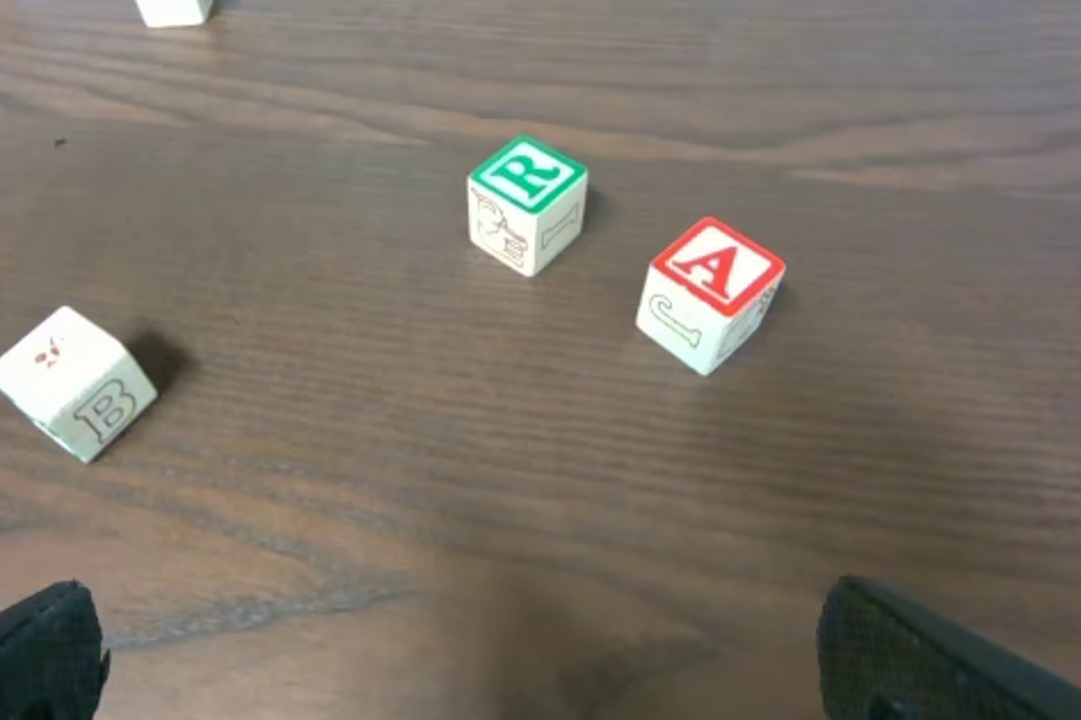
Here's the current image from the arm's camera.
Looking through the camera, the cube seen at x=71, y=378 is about 21.2 centimetres away.
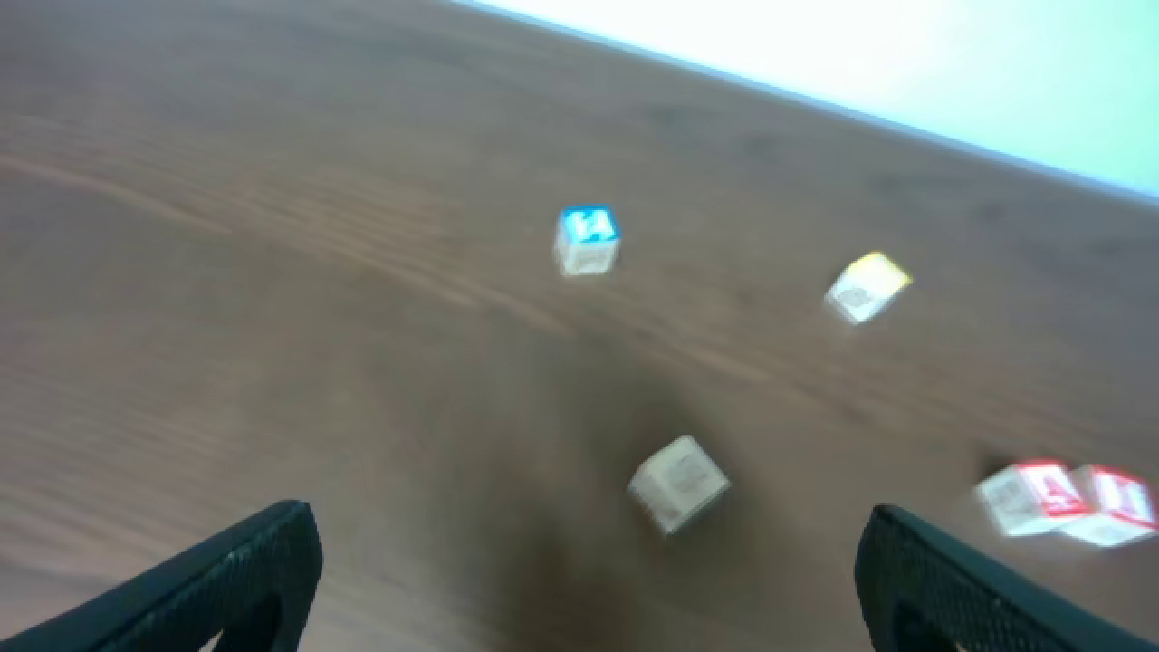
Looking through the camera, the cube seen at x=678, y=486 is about 27.0 centimetres away.
